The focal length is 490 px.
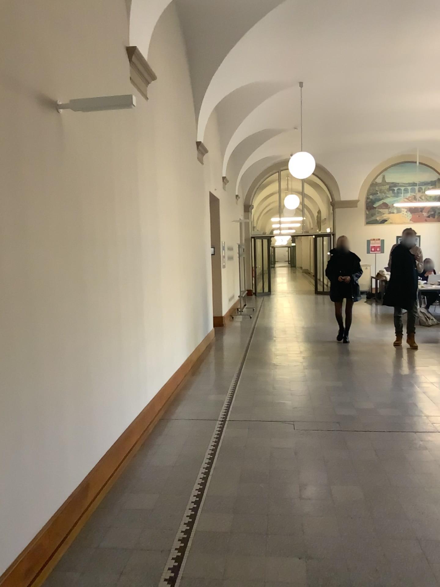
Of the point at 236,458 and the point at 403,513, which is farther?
the point at 236,458

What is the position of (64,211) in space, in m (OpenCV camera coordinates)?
(-0.87, -0.43, 2.74)

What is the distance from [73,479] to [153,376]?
202 centimetres

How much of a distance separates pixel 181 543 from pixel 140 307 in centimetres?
209

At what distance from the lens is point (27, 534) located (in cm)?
229

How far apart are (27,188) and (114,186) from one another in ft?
4.23

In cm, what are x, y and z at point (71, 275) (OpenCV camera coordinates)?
(-85, -7, 282)

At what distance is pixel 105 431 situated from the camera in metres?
3.36

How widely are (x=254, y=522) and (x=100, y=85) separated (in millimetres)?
2977

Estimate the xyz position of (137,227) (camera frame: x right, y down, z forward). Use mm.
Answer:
(-702, -516, 4195)

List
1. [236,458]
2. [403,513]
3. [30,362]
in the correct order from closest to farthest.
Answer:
[30,362]
[403,513]
[236,458]

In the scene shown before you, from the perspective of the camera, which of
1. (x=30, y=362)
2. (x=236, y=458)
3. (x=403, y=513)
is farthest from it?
(x=236, y=458)

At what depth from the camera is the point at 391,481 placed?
3225 mm

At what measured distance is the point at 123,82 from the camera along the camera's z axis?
12.5 feet

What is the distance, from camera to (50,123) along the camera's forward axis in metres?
2.60

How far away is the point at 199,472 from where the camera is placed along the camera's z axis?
3.44 metres

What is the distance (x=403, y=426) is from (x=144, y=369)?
2.31 meters

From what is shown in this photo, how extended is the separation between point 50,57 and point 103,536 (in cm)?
261

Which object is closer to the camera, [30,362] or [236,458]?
[30,362]

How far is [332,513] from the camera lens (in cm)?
285

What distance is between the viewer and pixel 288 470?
3.43 meters

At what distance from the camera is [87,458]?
300 centimetres
